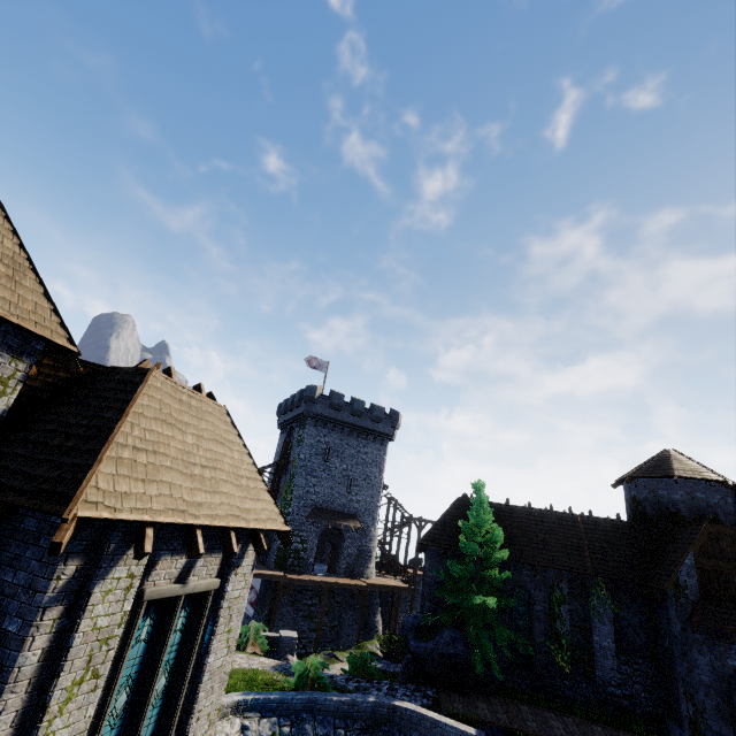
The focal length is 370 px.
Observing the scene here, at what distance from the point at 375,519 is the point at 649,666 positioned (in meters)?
23.8

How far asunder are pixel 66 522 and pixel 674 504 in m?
27.8

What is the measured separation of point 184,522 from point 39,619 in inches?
92.7

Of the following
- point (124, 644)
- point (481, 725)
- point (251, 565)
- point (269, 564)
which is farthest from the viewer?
point (269, 564)

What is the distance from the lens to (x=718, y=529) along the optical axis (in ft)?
57.5

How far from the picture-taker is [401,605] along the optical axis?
39.4 metres

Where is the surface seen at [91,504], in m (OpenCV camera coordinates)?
(-4.37, 2.15, 5.82)

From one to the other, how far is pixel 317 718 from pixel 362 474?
2607 cm

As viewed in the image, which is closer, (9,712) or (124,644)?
(9,712)

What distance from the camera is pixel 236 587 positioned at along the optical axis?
962cm

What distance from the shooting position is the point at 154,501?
23.0ft

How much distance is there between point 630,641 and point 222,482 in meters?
22.6

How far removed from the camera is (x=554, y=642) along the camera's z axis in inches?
768

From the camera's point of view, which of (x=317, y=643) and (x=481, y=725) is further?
(x=317, y=643)

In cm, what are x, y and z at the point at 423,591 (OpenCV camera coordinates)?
(339, 1360, 2238)

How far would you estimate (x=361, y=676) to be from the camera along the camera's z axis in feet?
62.5

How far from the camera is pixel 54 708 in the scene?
5570mm

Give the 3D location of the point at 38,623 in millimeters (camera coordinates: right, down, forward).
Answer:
(-4938, 3835, 5516)

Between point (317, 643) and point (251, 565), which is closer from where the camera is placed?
point (251, 565)

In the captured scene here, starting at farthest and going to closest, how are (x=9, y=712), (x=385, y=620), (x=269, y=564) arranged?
(x=385, y=620)
(x=269, y=564)
(x=9, y=712)

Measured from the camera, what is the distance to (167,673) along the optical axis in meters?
8.02

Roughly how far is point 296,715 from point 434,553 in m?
12.4

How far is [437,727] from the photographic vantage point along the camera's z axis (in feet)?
42.1
